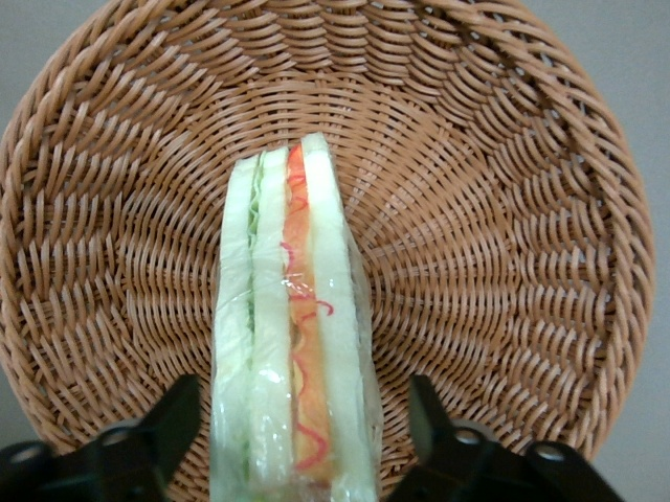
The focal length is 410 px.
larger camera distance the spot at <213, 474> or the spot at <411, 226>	The spot at <411, 226>.
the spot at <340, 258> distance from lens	14.4 centimetres.
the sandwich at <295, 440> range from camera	11.7 centimetres.
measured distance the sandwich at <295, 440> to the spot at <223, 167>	14.6 centimetres.
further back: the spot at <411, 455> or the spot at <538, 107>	The spot at <411, 455>.
